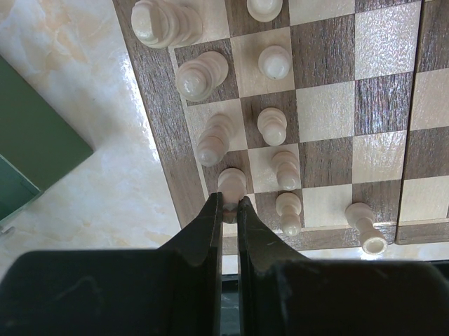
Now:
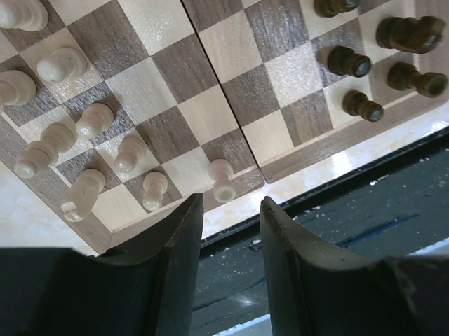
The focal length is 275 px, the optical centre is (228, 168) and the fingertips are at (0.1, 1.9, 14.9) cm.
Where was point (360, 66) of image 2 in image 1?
out of view
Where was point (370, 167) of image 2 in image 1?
out of view
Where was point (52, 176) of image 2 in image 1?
[191, 163]
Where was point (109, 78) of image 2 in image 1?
[302, 88]
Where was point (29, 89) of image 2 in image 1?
[225, 74]
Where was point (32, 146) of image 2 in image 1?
[213, 133]
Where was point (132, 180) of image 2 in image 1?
[265, 194]
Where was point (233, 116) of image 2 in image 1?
[402, 166]
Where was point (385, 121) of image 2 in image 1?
out of view
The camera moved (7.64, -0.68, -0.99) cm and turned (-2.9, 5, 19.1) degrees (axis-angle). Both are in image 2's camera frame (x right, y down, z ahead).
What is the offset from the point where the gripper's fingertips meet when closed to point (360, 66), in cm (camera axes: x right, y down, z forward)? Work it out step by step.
Same point in image 1: out of view, so can't triangulate
Depth by eye ~ 14.3 cm
Right of the camera ~ 7.0 cm
Down from the camera ~ -5.4 cm
From the fingertips = (right, down, depth) - fingertips = (7.0, -5.4, 14.3) - (0.1, 1.9, 14.9) = (6.9, -7.3, -0.6) cm
Between the fingers? no
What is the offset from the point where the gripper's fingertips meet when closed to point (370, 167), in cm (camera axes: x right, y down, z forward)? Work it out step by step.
Same point in image 1: out of view, so can't triangulate
Depth by eye ~ 24.8 cm
Right of the camera = (x - centre x) * depth / focal length = (370 - 228) * 24.8 / 275 = 12.8 cm
Down from the camera = (y - centre y) * depth / focal length = (167 - 168) * 24.8 / 275 = -0.1 cm
From the fingertips = (right, down, depth) - fingertips = (12.8, -0.1, 24.8) - (0.1, 1.9, 14.9) = (12.7, -2.0, 9.9) cm
Between the fingers? no
